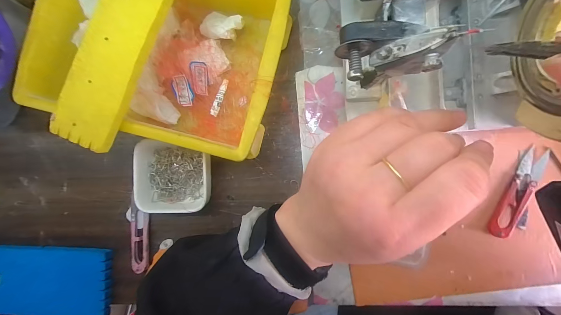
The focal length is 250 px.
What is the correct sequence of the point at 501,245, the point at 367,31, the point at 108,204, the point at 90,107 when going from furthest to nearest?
the point at 108,204 > the point at 501,245 > the point at 90,107 > the point at 367,31

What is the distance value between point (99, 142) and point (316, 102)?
0.722 feet

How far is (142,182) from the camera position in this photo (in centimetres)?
27.5

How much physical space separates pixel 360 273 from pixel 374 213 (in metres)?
0.189

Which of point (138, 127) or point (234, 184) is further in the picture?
point (234, 184)

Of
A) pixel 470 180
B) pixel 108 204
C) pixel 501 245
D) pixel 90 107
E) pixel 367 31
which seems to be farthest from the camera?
pixel 108 204

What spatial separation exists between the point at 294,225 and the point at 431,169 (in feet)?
0.337

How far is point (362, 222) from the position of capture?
12.2 cm

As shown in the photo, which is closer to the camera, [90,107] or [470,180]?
[470,180]

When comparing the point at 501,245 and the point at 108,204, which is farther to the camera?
the point at 108,204

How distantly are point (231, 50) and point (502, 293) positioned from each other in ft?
1.314

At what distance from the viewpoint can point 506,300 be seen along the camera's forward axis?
26.2 centimetres

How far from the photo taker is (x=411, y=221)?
0.370 ft

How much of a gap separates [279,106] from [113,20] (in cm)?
17.6

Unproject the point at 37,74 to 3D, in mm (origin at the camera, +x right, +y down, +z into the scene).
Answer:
(-229, -78, 232)

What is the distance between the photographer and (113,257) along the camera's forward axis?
0.946ft

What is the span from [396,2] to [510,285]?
1.014 feet

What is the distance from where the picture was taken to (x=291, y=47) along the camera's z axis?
292mm

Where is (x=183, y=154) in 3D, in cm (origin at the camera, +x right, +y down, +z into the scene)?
(-11.3, -0.3, 28.5)

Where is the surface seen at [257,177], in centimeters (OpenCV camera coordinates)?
(-2.8, 2.4, 29.6)

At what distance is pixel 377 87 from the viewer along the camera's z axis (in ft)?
0.816

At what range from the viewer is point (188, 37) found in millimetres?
287

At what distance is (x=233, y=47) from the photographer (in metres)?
0.289
